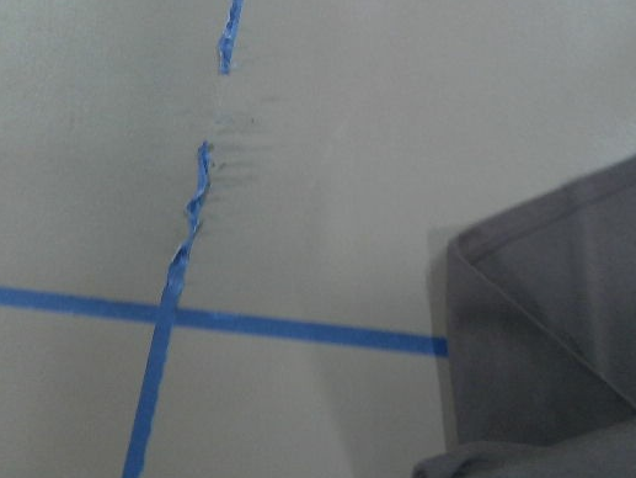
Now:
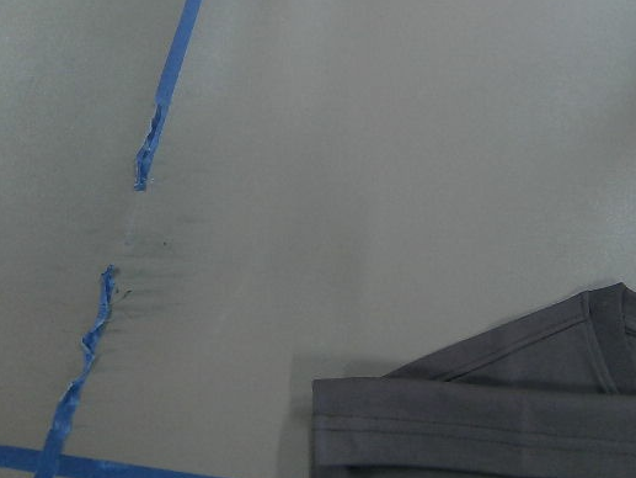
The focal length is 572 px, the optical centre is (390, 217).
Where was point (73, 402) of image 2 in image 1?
[183, 262]
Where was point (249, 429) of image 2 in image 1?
[345, 279]
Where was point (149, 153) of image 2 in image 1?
[229, 40]
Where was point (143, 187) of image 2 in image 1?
[227, 71]
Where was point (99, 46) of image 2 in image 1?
out of view
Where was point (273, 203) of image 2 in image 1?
[350, 81]
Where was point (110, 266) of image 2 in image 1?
[204, 143]
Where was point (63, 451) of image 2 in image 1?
[178, 305]
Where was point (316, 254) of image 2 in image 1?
[394, 125]
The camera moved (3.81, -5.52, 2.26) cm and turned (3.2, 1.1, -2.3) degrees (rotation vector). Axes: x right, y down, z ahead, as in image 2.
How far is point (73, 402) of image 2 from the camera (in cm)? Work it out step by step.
Match in image 1: (183, 262)
Lens distortion: small
Corrected for the turn = (183, 262) rotated by (-3.2, -1.1, 2.3) degrees = (167, 286)
Shift in y = 286 - 402 = -116 px
Pixels from centre = 286 - 217 = 69 px
Depth = (focal length · move down - pixels from centre · move ahead) / shift = (572 · (-5.52) - 69 · 2.26) / (-116) = (-3157.44 - 155.94) / (-116) = -3313.38 / (-116) = 28.6 cm
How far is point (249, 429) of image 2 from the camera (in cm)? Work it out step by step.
Match in image 1: (345, 279)
Lens distortion: small
Corrected for the turn = (345, 279) rotated by (-3.2, -1.1, 2.3) degrees = (330, 310)
Shift in y = 310 - 429 = -119 px
Pixels from centre = 310 - 217 = 93 px
Depth = (focal length · move down - pixels from centre · move ahead) / shift = (572 · (-5.52) - 93 · 2.26) / (-119) = (-3157.44 - 210.18) / (-119) = -3367.62 / (-119) = 28.3 cm
